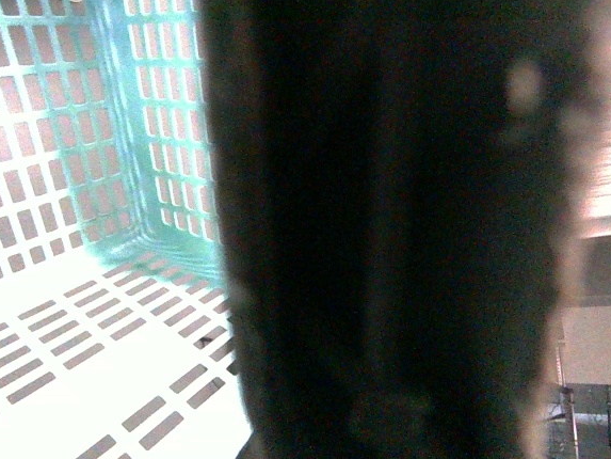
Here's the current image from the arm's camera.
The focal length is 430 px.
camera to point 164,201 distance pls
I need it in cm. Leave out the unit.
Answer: 30.7
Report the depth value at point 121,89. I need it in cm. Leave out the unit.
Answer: 28.7
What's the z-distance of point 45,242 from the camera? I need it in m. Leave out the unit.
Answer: 0.299
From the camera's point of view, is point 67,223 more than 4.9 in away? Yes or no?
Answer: yes
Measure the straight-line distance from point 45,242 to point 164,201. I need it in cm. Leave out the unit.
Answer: 8.9
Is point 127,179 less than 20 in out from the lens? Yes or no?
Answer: yes
